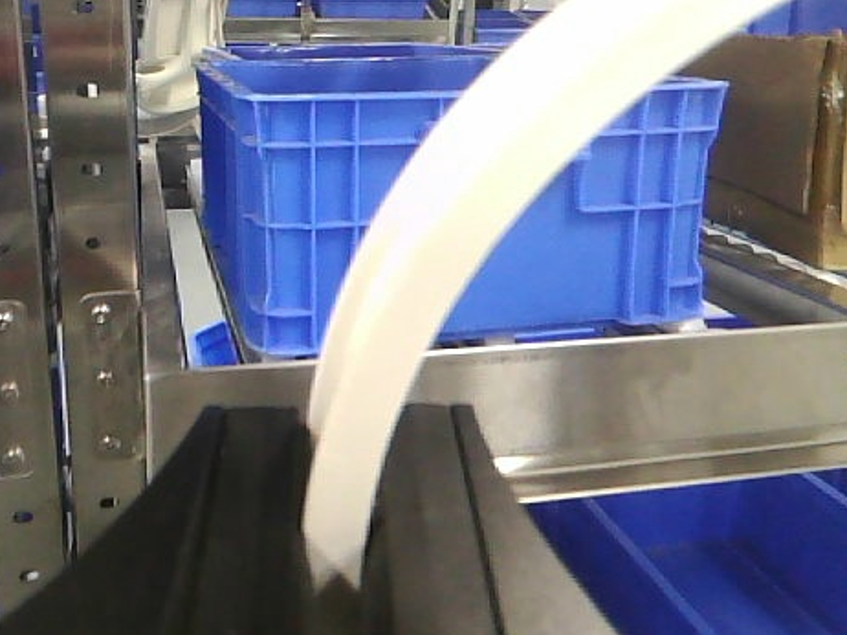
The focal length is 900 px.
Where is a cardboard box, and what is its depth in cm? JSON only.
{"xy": [820, 156], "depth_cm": 77.0}
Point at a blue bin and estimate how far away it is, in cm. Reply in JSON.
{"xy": [310, 138], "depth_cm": 53.7}
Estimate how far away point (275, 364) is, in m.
0.568
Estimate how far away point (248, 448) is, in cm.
10.1
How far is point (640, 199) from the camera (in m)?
0.617
